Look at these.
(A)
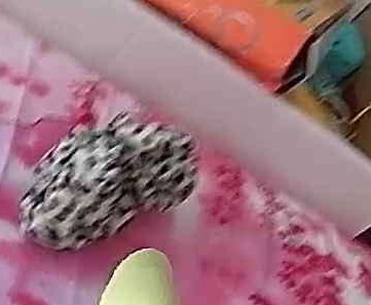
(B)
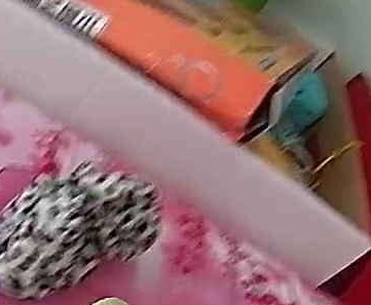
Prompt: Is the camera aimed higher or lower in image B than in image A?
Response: higher

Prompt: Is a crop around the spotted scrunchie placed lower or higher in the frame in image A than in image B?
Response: higher

